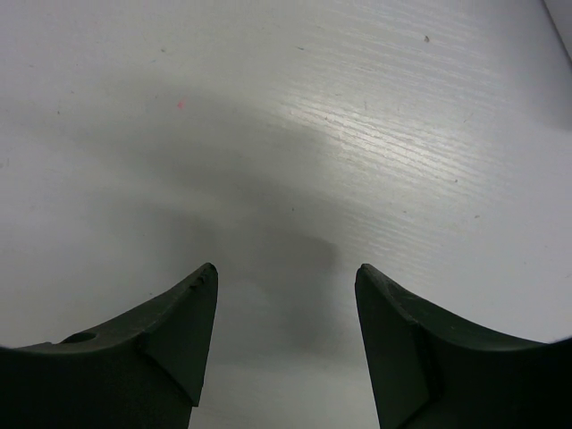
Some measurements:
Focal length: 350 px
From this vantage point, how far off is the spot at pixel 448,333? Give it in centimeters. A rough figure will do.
It's roughly 7 cm from the lens.
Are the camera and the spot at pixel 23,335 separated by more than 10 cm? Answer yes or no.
yes
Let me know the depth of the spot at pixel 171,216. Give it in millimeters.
The camera is 171 mm from the spot at pixel 171,216.
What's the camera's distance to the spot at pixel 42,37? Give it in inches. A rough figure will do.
6 in from the camera.
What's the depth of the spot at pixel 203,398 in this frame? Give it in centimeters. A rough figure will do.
19 cm, roughly.
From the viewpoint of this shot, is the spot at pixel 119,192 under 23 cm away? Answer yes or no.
yes
